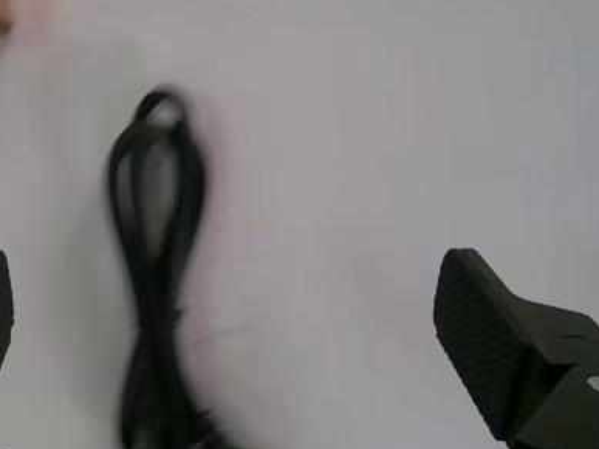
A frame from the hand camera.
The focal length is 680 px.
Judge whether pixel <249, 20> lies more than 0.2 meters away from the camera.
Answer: yes
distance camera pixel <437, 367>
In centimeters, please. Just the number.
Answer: 27.2
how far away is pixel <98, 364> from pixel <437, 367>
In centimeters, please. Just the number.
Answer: 15.2
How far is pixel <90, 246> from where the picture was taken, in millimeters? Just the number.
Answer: 301
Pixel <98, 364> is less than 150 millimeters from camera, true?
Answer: no
